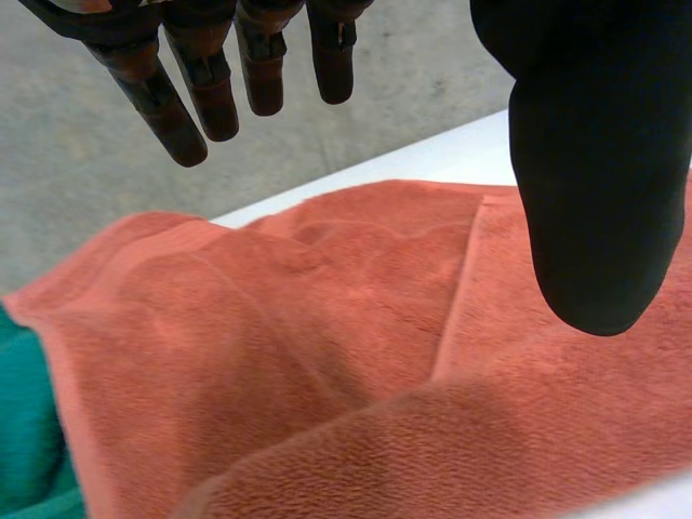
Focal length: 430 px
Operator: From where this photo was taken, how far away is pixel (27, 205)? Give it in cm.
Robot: 51.8 centimeters, roughly.
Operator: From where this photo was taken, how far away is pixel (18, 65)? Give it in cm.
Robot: 46.8 centimeters, roughly.
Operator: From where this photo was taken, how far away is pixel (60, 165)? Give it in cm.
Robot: 51.6 centimeters, roughly.
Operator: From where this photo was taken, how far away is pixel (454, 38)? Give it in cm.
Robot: 65.9 centimeters, roughly.
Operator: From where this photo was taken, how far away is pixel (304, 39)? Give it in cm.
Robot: 57.8 centimeters, roughly.
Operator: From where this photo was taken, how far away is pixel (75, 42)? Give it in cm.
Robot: 48.1 centimeters, roughly.
